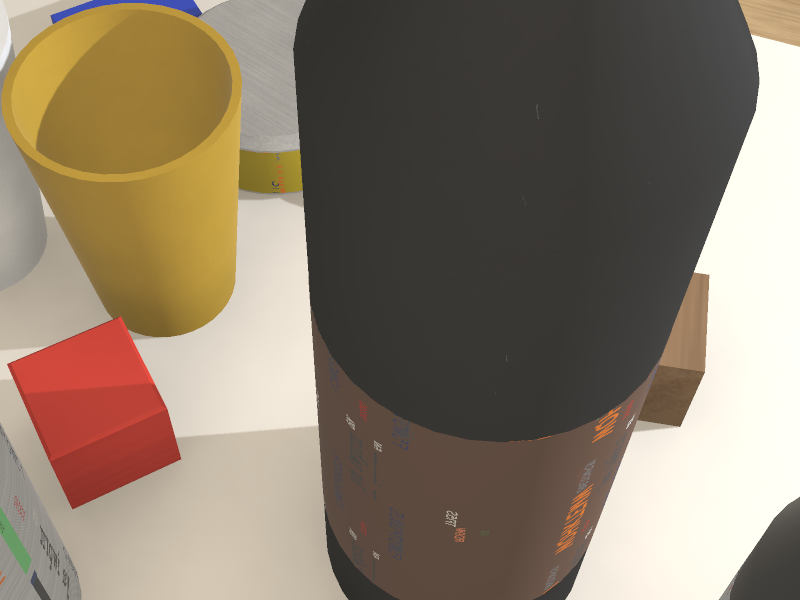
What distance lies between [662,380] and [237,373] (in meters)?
0.152

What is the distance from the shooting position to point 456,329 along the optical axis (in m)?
0.248

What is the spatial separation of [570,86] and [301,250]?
301 millimetres

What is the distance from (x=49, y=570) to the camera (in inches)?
14.62

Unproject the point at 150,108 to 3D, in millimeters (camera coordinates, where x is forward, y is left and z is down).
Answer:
(453, 88, -68)

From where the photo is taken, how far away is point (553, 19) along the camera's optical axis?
20.1 cm

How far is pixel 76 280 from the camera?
49.0 cm

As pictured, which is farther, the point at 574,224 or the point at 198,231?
the point at 198,231

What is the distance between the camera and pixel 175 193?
1.297 ft

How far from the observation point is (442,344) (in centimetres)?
25.4

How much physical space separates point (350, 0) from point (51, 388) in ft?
0.779

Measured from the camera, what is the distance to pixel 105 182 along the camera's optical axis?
0.381 meters

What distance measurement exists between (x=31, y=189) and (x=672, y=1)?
312 mm

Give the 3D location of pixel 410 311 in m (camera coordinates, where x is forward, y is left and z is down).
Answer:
(0.249, -0.002, 0.002)

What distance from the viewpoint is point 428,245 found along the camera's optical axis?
0.228 meters

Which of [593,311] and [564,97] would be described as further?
[593,311]

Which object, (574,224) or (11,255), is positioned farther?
(11,255)

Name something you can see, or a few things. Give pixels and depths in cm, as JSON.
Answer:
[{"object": "cup", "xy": [132, 120], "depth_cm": 45.6}]
